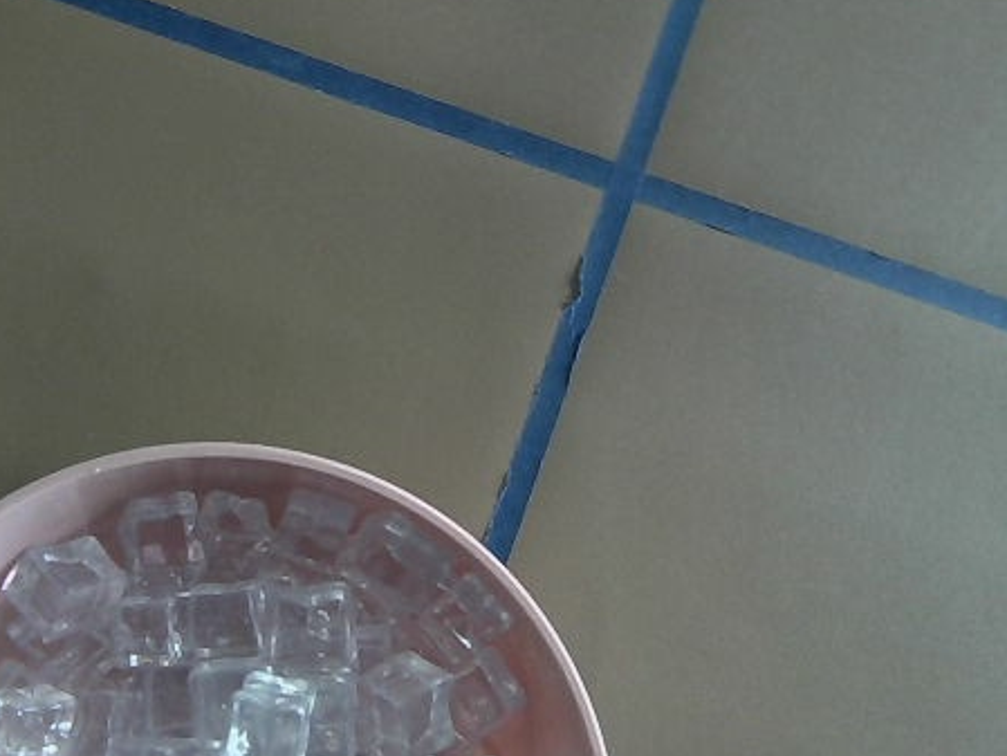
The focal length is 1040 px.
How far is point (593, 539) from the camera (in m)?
0.355
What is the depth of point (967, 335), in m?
0.353
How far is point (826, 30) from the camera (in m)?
0.351
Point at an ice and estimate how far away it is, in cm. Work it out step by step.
Pixel: (59, 588)
Edge pixels: (22, 619), (105, 550)
Apparent span = √((105 - 22)² + (619 - 550)²) = 108 px
True span ≈ 3.1 cm
Depth = focal length × true span / apparent span = 1040 × 3.1 / 108 = 29.9 cm
